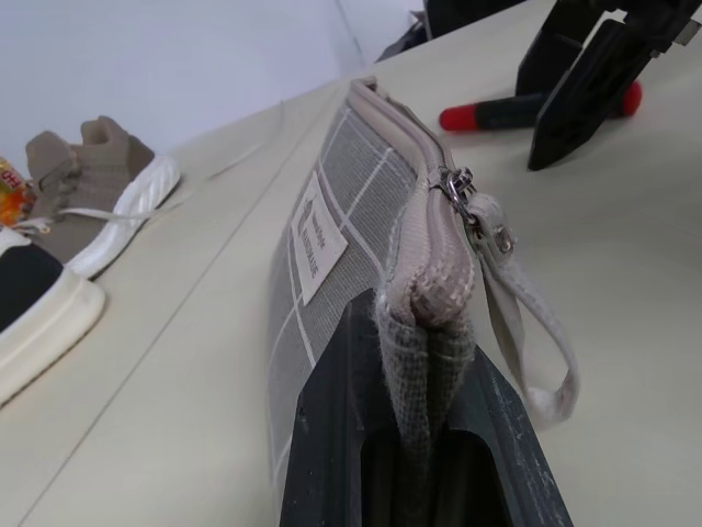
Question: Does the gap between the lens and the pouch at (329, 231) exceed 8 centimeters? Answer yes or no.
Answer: yes

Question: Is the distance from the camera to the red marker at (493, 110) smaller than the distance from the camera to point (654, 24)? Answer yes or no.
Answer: no

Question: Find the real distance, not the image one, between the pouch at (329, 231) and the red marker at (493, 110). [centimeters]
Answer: ~17.8 centimeters

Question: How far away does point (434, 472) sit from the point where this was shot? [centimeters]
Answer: That's 6.3 centimeters.

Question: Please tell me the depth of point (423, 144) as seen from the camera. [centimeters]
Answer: 11.1 centimeters, roughly.

